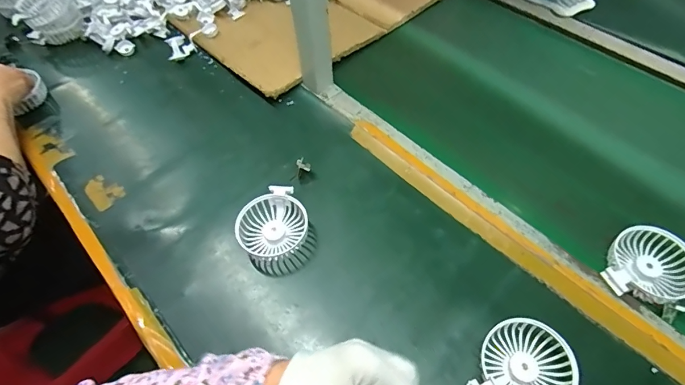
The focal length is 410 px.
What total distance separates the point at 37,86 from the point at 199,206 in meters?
0.361

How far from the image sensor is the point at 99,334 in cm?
97.6

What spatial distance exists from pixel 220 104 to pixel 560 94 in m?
0.569

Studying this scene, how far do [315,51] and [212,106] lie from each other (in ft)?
0.648

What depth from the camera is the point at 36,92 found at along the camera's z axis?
2.185 ft

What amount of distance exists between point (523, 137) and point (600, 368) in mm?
415

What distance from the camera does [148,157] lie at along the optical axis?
2.064 ft

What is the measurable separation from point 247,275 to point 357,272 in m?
0.136

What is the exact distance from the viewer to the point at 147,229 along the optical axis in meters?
0.559

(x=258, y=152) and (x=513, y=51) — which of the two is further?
(x=513, y=51)

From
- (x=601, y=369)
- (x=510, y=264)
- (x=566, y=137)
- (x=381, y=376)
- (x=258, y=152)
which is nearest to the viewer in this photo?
(x=381, y=376)

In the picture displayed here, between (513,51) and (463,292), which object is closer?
(463,292)

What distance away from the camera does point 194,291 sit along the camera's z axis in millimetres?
506

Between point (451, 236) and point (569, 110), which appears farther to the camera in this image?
point (569, 110)

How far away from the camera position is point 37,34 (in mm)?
737

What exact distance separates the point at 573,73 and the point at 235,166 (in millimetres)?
571

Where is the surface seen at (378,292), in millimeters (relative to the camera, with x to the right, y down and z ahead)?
(44, 119, 489)

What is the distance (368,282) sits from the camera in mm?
498

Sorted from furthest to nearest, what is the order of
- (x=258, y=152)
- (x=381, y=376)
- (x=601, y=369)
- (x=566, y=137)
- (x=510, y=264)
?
(x=566, y=137) > (x=258, y=152) > (x=510, y=264) > (x=601, y=369) > (x=381, y=376)

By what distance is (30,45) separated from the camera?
29.72 inches

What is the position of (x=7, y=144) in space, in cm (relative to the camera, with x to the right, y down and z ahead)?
(-47.5, -6.8, 58.7)

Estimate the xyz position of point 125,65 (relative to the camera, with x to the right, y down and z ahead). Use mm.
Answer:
(-397, -233, 755)

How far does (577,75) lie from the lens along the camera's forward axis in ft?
2.189
